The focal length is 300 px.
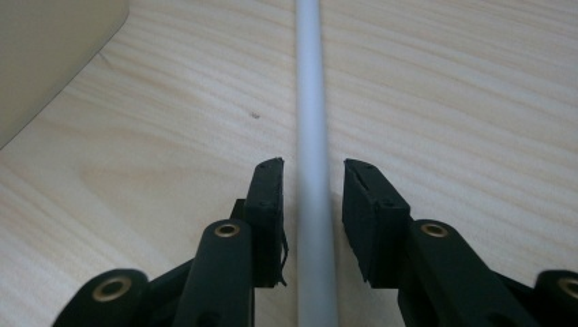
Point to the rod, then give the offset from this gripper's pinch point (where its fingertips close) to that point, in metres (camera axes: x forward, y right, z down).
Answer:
(310, 102), offset (0.013, 0.000, -0.032)

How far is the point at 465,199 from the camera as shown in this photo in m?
0.114

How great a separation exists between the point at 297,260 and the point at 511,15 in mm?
175

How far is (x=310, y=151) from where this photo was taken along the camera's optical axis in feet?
0.329

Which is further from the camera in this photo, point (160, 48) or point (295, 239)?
point (160, 48)

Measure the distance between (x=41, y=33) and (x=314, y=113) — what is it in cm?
12.0

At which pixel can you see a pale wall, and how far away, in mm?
[47, 55], 130 mm

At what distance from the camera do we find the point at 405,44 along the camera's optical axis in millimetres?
150

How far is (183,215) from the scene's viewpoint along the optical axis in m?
0.114

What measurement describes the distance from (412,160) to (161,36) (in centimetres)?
14.0

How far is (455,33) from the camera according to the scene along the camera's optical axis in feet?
0.502

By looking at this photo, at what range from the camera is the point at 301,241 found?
8.9 cm

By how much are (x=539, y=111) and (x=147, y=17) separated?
20.1cm

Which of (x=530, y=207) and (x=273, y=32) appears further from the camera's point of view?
(x=273, y=32)

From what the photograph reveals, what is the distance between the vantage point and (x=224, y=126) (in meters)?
0.131

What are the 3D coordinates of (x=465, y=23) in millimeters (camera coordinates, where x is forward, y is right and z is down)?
(156, 94, -74)

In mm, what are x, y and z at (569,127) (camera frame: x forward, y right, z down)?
(127, 121, -16)

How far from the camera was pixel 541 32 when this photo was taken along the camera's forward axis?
0.500ft

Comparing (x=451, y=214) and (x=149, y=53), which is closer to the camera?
(x=451, y=214)
